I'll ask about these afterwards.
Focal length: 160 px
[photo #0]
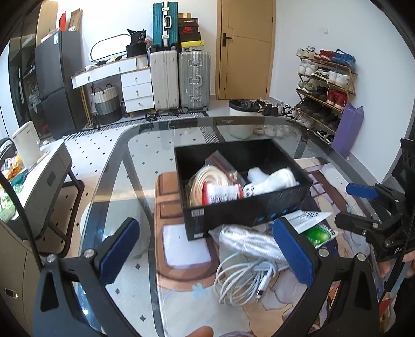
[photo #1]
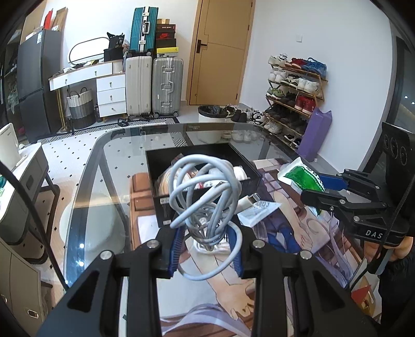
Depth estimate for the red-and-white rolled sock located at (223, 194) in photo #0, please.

around 0.205 m

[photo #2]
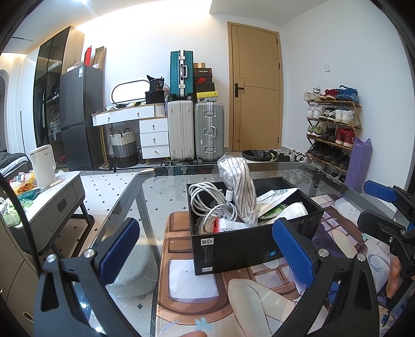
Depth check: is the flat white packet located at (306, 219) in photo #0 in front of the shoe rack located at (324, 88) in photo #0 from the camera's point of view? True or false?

true

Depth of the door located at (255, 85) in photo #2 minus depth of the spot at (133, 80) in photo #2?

around 0.286 m

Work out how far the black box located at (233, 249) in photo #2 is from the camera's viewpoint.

around 0.153 m

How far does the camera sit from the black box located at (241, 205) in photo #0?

around 0.165 m

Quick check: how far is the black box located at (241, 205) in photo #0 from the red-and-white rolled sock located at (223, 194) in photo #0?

around 0.043 m

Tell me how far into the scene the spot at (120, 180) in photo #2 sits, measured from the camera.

around 1.453 m

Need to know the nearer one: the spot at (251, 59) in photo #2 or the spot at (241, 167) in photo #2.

the spot at (241, 167) in photo #2

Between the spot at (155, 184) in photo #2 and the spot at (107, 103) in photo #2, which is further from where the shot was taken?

the spot at (107, 103) in photo #2

